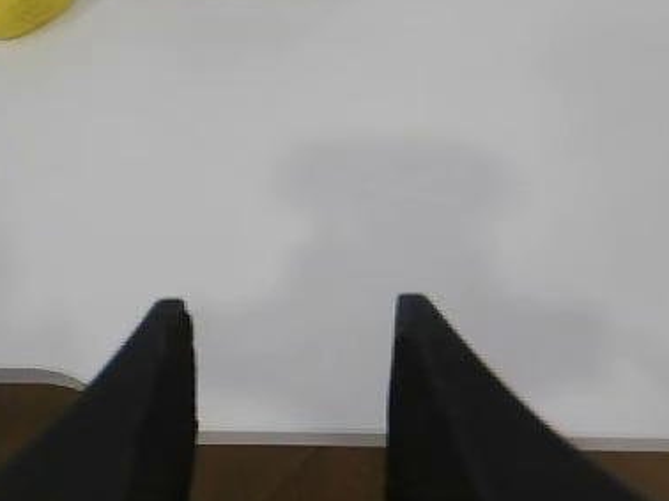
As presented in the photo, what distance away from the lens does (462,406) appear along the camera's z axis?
0.091 m

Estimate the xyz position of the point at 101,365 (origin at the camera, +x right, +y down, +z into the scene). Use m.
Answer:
(-0.094, 0.046, 0.354)

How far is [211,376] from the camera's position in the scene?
354 mm

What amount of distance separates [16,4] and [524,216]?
0.266 metres

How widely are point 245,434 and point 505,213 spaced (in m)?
0.151

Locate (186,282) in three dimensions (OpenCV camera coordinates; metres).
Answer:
(-0.064, 0.014, 0.374)

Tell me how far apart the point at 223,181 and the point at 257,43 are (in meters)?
0.088

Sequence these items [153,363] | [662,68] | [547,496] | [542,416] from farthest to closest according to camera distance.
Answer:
[662,68] > [542,416] > [153,363] > [547,496]

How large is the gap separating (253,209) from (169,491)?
297 mm

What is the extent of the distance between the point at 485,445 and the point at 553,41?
1.299ft

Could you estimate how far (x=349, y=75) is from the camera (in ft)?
1.422

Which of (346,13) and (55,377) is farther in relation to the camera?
(346,13)

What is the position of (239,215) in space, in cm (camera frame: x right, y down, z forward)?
(-4.3, -1.6, 39.1)

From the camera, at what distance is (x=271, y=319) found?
366 mm

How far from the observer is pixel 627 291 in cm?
37.7

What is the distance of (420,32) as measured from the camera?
449 mm

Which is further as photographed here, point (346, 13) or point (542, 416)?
point (346, 13)

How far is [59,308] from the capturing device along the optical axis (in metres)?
0.366

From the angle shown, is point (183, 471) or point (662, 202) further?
point (662, 202)

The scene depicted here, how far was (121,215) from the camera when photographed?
0.389 m

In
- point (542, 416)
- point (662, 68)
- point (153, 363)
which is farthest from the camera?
point (662, 68)

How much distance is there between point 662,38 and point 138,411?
1.399 ft

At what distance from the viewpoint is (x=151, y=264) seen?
1.239 feet
